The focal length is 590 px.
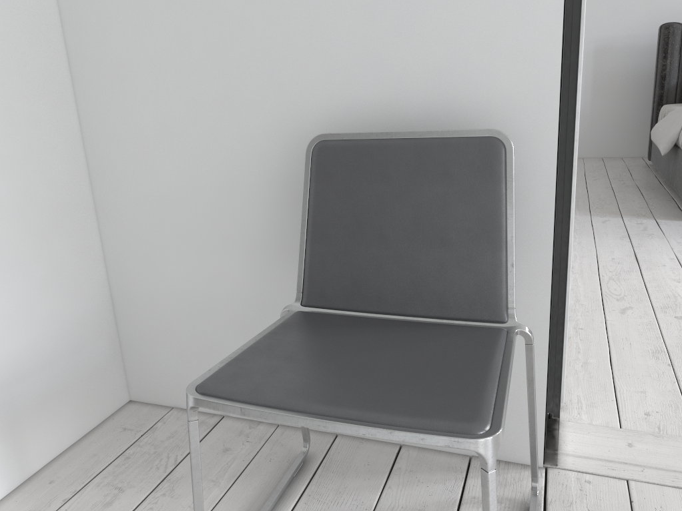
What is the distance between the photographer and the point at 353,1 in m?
1.23

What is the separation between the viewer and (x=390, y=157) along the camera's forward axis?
117 centimetres

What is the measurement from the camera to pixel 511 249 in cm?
111

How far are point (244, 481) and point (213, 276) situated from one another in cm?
52

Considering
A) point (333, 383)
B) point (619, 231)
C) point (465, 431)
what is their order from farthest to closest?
point (619, 231)
point (333, 383)
point (465, 431)

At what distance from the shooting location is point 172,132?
1.48m

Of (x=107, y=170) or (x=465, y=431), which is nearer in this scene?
(x=465, y=431)

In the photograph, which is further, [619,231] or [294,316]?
[619,231]

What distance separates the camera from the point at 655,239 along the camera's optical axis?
10.0ft

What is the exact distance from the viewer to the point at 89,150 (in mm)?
1585

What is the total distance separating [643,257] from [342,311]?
6.97ft

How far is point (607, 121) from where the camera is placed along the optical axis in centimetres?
562

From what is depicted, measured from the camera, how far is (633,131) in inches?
219

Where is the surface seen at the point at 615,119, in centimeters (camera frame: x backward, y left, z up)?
(-559, -259, 128)

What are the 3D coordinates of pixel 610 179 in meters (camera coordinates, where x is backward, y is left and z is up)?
(-4.66, -2.13, 0.60)

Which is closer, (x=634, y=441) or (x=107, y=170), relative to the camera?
(x=634, y=441)

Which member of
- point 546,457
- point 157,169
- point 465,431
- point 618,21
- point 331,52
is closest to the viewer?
point 465,431

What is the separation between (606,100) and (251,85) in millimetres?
5111

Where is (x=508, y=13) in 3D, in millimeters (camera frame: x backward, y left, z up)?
(-1138, -323, 466)

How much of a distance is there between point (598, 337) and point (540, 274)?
922mm

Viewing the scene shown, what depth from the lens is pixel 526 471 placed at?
54.6 inches

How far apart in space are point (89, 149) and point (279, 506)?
1.03 metres

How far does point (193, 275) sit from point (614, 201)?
3.24 meters
